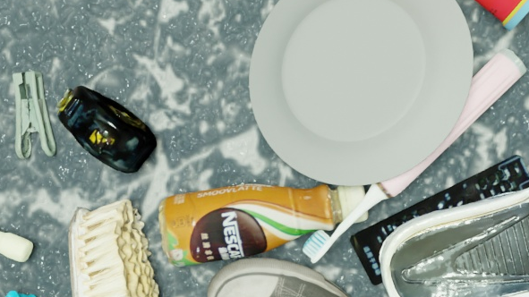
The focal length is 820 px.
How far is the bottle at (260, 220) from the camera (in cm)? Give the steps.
Edge pixels: (159, 228), (363, 198)
True size ≈ 16.8 cm
Size in the image = sqrt((363 - 159)^2 + (228 - 198)^2) = 206 px
Distance = focal length * true size / size in the image = 820 * 16.8 / 206 = 66.9 cm
